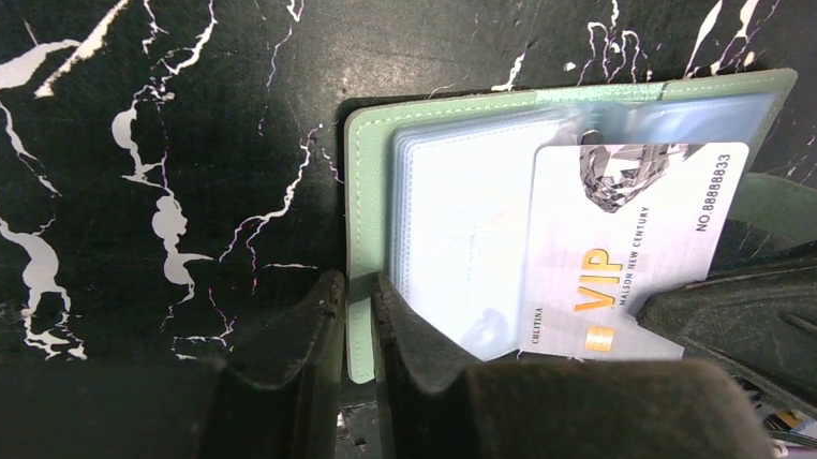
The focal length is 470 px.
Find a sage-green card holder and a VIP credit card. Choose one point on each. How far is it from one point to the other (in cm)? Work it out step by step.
Sage-green card holder: pixel (372, 124), depth ≈ 12.1 cm
VIP credit card: pixel (630, 201), depth ≈ 13.7 cm
Offset in the image plane ≈ 8.0 cm
Depth offset = 13.7 − 12.1 = 1.6 cm
Distance = √(offset in the image plane² + depth offset²) = √(8.0² + 1.6²) = 8.2 cm
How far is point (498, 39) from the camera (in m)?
0.123
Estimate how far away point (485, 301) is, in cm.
15.8
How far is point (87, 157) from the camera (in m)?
0.108
